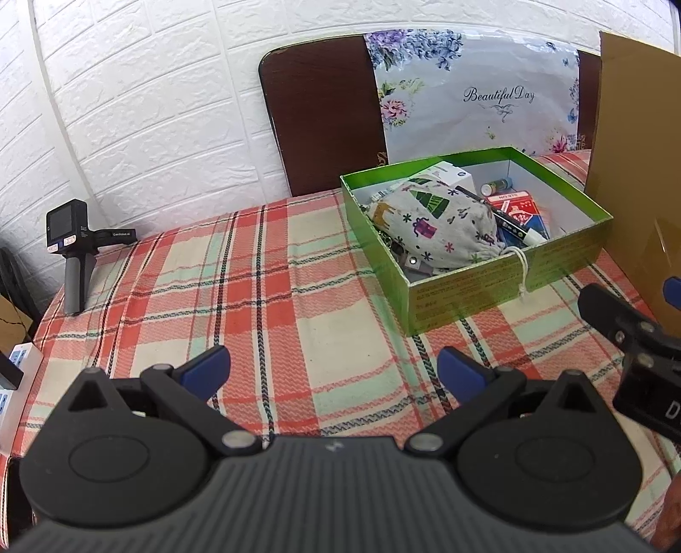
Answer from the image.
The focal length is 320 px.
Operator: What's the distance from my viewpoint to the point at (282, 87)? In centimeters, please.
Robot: The camera is 40.8 centimeters from the point at (282, 87).
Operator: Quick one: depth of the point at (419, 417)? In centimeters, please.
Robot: About 21.0 centimeters.
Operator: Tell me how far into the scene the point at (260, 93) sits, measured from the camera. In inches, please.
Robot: The depth is 16.6 inches.
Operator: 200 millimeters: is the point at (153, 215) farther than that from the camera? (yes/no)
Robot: Yes.
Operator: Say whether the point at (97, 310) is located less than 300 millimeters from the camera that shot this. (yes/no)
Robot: No.
